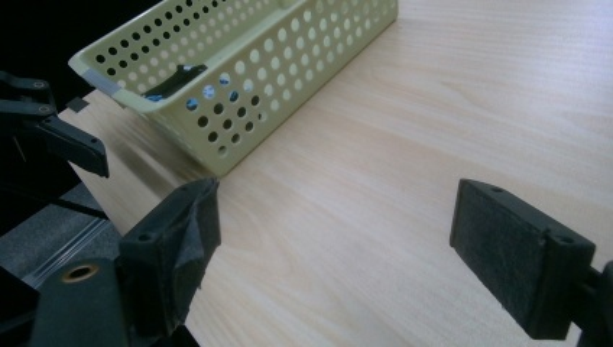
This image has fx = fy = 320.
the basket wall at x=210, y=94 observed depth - 217 millimetres
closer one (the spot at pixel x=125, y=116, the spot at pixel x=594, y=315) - the spot at pixel x=594, y=315
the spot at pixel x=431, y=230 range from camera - 183 millimetres
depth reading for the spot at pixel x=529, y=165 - 191 millimetres
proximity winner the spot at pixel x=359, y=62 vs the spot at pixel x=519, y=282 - the spot at pixel x=519, y=282
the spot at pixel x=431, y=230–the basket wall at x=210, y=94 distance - 168 millimetres
